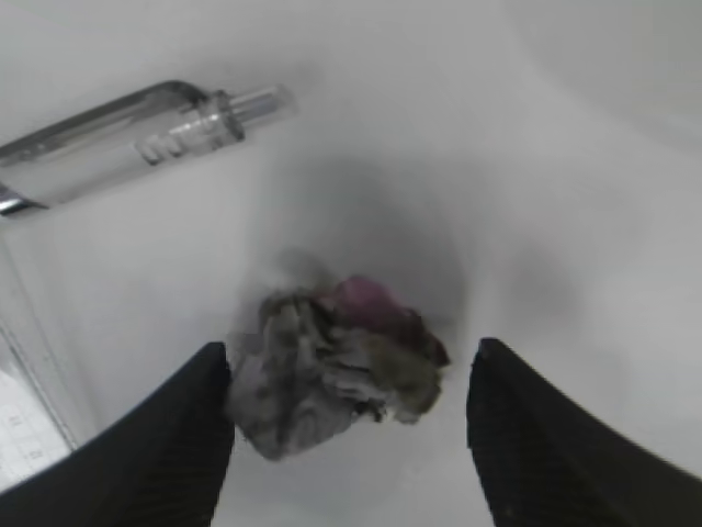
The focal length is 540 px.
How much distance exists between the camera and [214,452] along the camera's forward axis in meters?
0.10

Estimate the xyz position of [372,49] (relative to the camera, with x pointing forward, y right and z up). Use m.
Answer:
(0.111, 0.004, 0.040)

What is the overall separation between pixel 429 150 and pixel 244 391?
63 millimetres

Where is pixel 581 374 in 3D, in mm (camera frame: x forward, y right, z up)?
(132, 56, -32)

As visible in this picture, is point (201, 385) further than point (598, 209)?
No

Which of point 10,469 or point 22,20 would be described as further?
point 10,469

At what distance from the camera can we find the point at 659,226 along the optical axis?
0.12m

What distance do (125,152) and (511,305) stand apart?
0.09 metres

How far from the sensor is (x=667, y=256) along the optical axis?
0.415 feet

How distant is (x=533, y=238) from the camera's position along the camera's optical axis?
0.12m

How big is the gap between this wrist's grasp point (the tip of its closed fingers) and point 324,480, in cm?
3.7

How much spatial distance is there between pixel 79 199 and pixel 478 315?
0.302 ft

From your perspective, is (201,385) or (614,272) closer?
(201,385)

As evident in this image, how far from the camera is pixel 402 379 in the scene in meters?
0.11

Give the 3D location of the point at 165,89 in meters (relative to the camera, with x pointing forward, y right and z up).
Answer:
(0.106, -0.037, 0.030)

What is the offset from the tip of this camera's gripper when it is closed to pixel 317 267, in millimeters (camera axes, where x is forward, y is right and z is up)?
(0, -7, 20)

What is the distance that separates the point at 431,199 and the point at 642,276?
0.05 m

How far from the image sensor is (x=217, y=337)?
0.12 metres

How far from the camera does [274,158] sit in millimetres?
115

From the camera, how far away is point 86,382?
0.407 ft

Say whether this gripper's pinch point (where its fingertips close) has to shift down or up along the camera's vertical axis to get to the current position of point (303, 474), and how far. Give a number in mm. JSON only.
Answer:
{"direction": "down", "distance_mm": 32}

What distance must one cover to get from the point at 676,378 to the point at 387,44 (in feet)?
0.35

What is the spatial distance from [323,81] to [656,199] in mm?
79

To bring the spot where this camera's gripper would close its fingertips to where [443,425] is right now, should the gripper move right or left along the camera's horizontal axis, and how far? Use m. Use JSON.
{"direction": "right", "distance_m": 0.023}

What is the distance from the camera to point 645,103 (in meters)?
0.12
